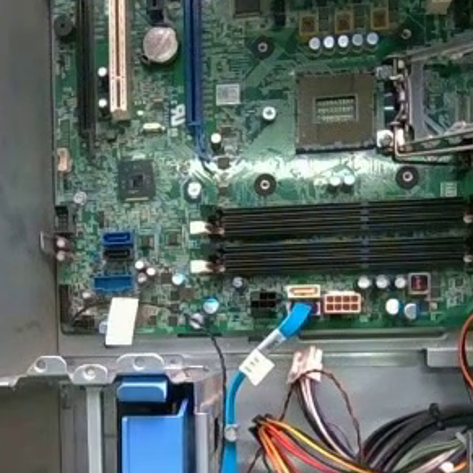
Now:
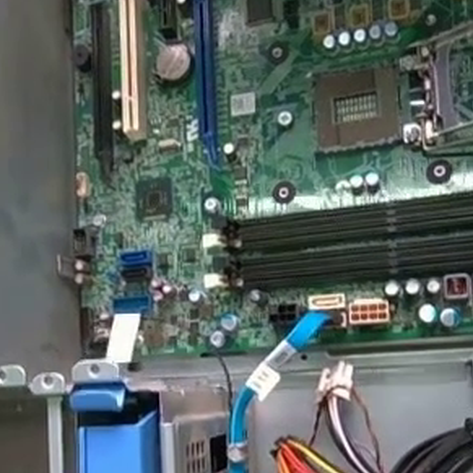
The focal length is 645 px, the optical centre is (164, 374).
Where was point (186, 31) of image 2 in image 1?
[172, 14]
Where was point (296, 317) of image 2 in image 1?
[277, 305]
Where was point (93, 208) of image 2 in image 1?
[73, 185]
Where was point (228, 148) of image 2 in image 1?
[215, 138]
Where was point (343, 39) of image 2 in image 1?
[328, 43]
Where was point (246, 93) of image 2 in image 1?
[231, 84]
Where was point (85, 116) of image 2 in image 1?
[65, 89]
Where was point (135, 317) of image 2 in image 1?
[133, 302]
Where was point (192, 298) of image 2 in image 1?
[175, 281]
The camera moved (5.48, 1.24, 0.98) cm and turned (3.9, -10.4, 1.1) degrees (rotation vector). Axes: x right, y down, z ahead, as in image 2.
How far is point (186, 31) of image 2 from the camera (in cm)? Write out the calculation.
In image 1: (172, 14)
Lens distortion: small
Corrected for the turn = (172, 14) rotated by (-3.9, 10.4, -1.1) degrees = (282, 63)
Shift in x = 282 - 186 = 96 px
Pixels from centre = 282 - 164 = 118 px
Depth = (focal length * move right - pixels from centre * move ahead) / shift = (645 * 5.48 - 118 * 0.98) / 96 = (3534.6 - 115.64) / 96 = 3418.96 / 96 = 35.6 cm
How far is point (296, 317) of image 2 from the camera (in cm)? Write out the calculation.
In image 1: (277, 305)
Lens distortion: small
Corrected for the turn = (277, 305) rotated by (-3.9, 10.4, -1.1) degrees = (401, 344)
Shift in x = 401 - 296 = 105 px
Pixels from centre = 401 - 164 = 237 px
Depth = (focal length * move right - pixels from centre * move ahead) / shift = (645 * 5.48 - 237 * 0.98) / 105 = (3534.6 - 232.26) / 105 = 3302.34 / 105 = 31.5 cm
